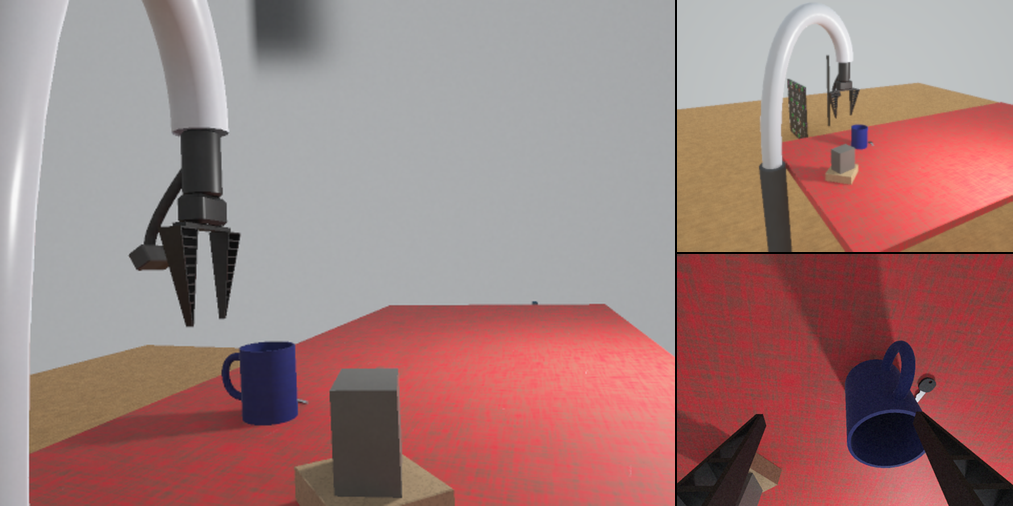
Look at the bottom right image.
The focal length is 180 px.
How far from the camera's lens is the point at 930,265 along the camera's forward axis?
0.162 metres

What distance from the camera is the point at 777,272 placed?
0.160 m

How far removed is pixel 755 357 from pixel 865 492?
0.308 meters

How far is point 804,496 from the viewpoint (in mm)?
352

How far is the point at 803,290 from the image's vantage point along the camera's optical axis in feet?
0.553

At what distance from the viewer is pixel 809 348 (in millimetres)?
198

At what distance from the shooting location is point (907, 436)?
181 millimetres

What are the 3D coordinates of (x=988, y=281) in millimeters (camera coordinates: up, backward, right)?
(88, -170, 127)

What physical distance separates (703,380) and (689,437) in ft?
0.378

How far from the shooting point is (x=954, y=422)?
0.258 metres

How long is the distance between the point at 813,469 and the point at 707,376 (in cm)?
21.2

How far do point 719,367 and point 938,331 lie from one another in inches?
9.56

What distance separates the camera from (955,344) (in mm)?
201

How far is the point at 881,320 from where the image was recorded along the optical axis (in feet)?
0.606

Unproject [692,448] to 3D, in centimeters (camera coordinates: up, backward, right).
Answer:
(-10.7, -27.8, -24.0)

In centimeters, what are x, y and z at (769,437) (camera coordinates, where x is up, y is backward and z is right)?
(-8.4, -26.7, -11.2)
